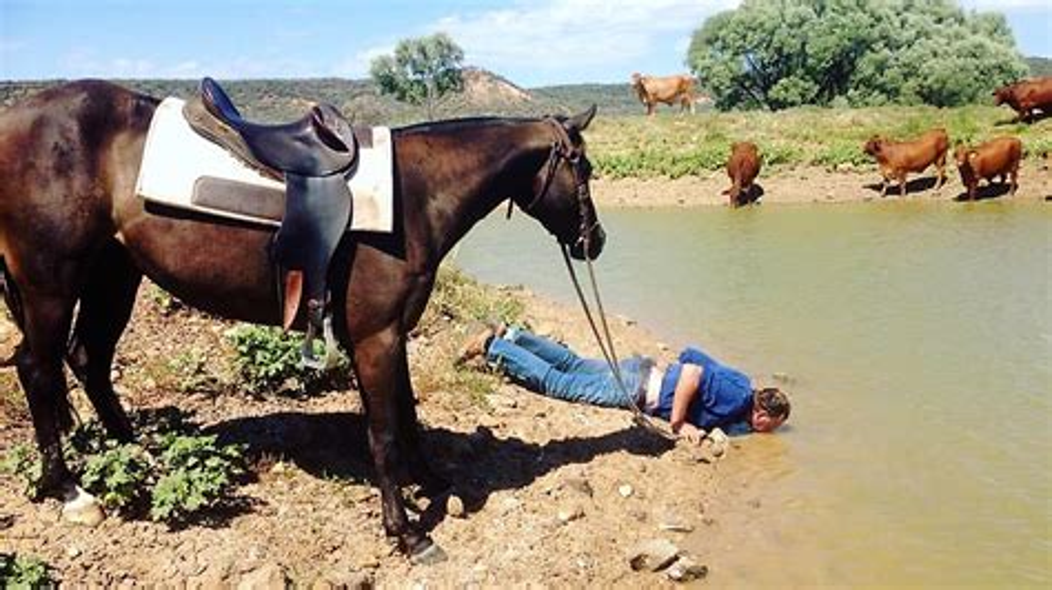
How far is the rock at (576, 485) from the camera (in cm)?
593.4
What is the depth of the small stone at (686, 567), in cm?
512.9
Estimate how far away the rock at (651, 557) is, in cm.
518.8
